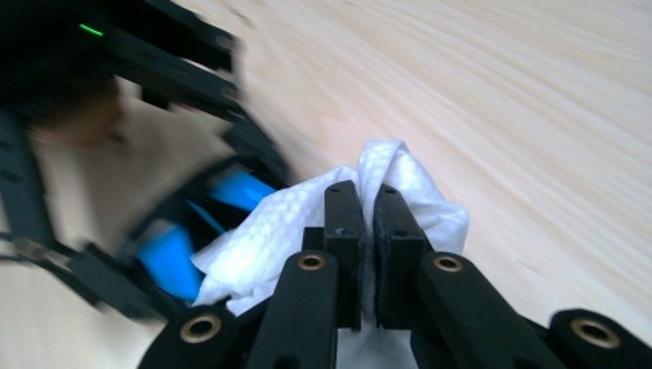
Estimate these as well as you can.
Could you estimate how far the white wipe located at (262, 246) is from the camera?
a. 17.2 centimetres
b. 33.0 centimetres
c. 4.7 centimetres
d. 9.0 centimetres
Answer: d
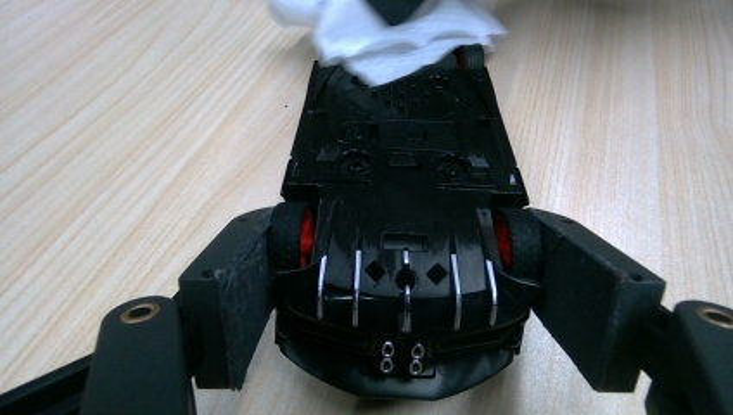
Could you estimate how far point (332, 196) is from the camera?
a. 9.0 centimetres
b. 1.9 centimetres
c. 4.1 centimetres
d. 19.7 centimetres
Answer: a
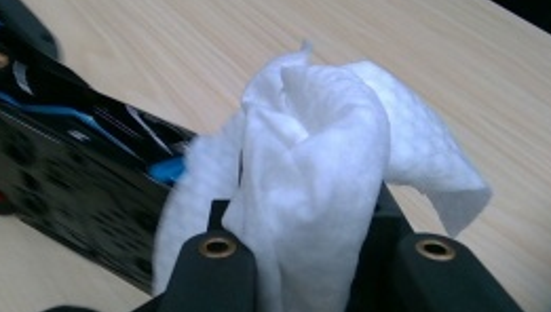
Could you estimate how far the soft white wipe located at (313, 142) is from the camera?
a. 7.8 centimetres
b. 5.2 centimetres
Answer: a
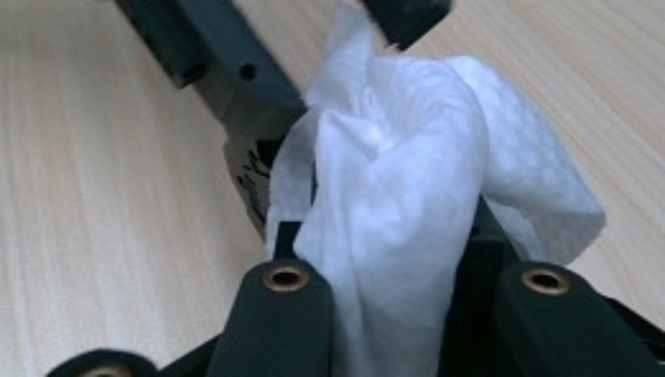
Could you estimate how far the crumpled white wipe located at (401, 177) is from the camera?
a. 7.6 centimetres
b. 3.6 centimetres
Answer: a
